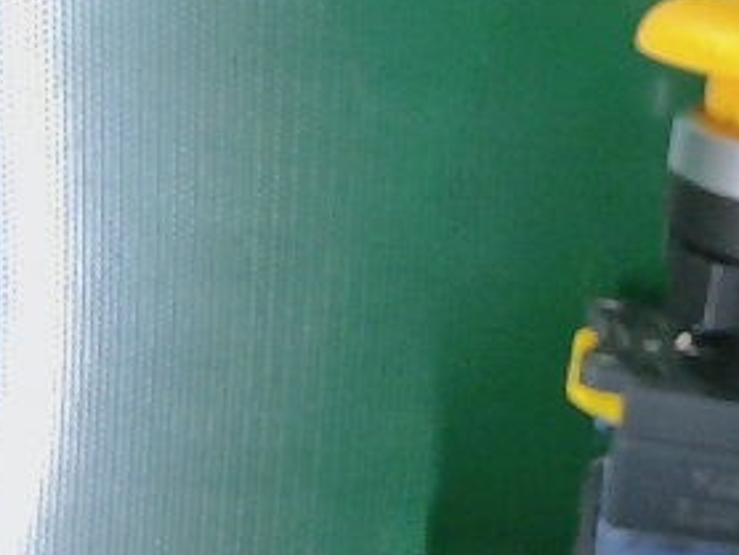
<question>Compute the depth of the spot at pixel [307, 327] in camera coordinates. Use mm. Format: JSON</question>
<answer>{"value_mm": 153}</answer>
<question>Tell me the distance from the viewpoint to the spot at pixel [572, 304]. Use mm. Format: JSON</question>
<answer>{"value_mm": 147}</answer>
<question>Estimate the distance that separates the spot at pixel [307, 327] and the spot at pixel [203, 394]. Use mm. Format: JSON</question>
<answer>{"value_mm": 15}</answer>
<question>Estimate how far from the lens the spot at pixel [461, 327] is. Use mm. Format: JSON</question>
<answer>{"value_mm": 150}</answer>
<question>Checking: how far is the spot at pixel [275, 266] from my camera right now? Use mm. Format: JSON</question>
<answer>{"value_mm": 153}</answer>
<question>How far does the camera sit from the spot at pixel [203, 394]? Use mm. Format: JSON</question>
<answer>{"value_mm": 157}</answer>
